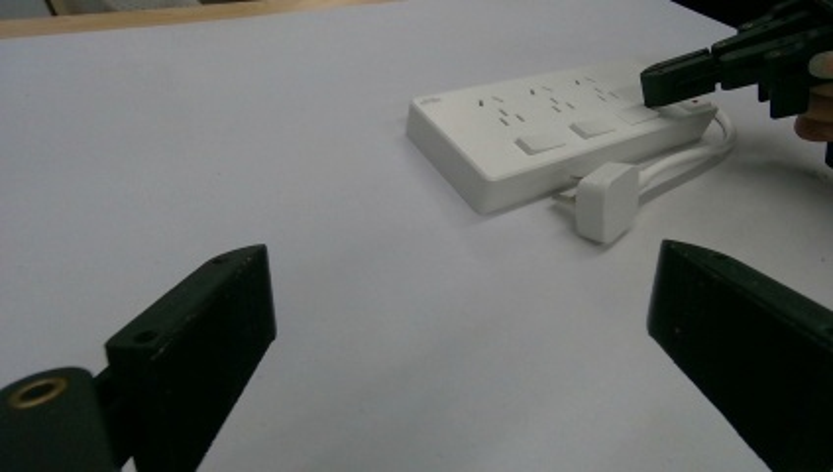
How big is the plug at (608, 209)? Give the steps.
Physical size ≈ 4.1 cm
Opposite edges: (608, 164), (608, 242)
Size in the image = 242 − 164 = 78 px
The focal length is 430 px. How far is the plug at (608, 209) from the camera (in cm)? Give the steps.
Depth = focal length × physical size / size in the image = 430 × 4.1 / 78 = 22.6 cm
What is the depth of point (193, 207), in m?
0.216
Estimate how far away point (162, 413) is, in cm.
6.2
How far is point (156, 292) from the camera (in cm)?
18.0
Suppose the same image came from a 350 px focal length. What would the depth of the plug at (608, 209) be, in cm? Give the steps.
Depth = focal length × physical size / size in the image = 350 × 4.1 / 78 = 18.4 cm
